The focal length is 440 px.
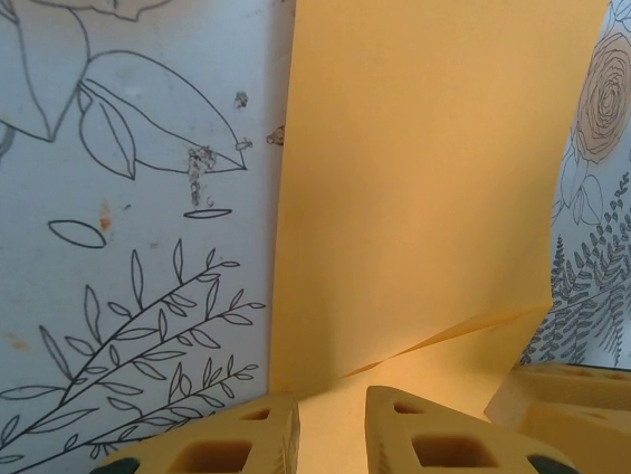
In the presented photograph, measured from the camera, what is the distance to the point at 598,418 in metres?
0.097

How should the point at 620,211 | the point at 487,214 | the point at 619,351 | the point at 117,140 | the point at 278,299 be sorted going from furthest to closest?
1. the point at 619,351
2. the point at 620,211
3. the point at 487,214
4. the point at 278,299
5. the point at 117,140

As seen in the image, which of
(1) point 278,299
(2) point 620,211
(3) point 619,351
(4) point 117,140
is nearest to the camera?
(4) point 117,140

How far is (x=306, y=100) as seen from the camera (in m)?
0.076

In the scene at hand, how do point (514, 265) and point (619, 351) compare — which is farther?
point (619, 351)

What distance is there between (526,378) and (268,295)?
0.316 feet

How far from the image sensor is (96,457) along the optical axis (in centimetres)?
7.1

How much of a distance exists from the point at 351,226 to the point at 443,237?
30 mm

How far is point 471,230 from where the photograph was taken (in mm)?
112

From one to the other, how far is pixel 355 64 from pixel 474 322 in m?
0.081

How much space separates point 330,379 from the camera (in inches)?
3.80

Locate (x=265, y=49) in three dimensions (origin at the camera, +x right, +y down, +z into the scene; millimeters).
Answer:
(-8, -30, 70)

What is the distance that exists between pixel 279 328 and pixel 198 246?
24 millimetres

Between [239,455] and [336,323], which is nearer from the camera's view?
[239,455]

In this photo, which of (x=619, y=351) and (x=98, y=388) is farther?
(x=619, y=351)

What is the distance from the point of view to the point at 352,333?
0.097m

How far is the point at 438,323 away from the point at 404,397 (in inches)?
1.38

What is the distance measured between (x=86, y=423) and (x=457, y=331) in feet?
0.300

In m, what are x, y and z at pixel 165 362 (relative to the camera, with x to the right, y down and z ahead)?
(-0.025, 0.021, 0.074)

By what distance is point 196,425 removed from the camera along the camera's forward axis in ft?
0.245

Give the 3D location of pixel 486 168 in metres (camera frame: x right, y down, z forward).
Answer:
(0.042, -0.017, 0.109)

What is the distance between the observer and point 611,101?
13.9 cm

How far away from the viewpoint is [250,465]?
6.2cm
